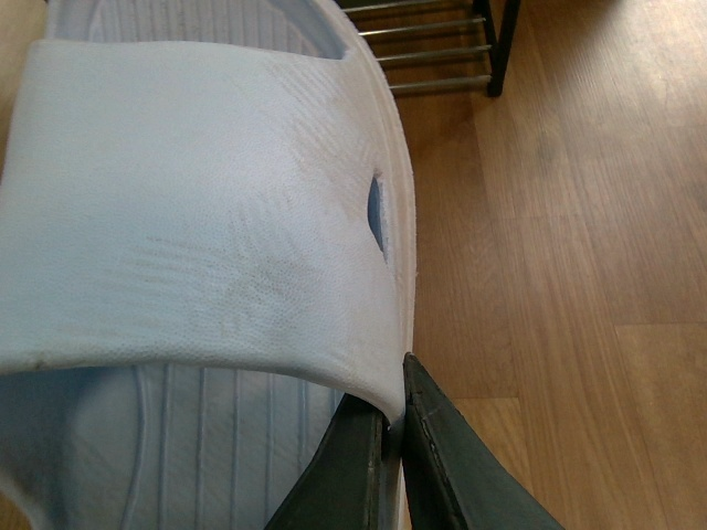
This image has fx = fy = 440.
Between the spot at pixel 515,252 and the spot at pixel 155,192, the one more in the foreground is the spot at pixel 155,192.
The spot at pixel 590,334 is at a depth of 490 mm.
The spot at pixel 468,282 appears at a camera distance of 528 mm.
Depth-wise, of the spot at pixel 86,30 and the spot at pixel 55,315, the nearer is the spot at pixel 55,315.
